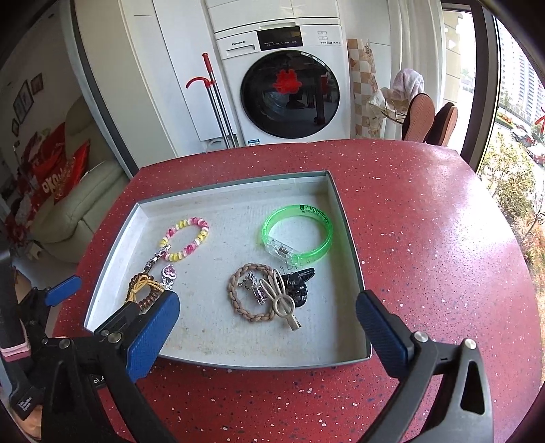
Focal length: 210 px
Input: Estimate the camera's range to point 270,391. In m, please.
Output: 0.136 m
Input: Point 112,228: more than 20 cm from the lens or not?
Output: Yes
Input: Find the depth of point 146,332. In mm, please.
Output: 69 mm
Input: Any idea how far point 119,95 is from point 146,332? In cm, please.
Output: 102.5 cm
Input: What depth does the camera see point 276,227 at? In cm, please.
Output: 24.0 cm
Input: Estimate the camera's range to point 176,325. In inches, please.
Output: 7.2 in
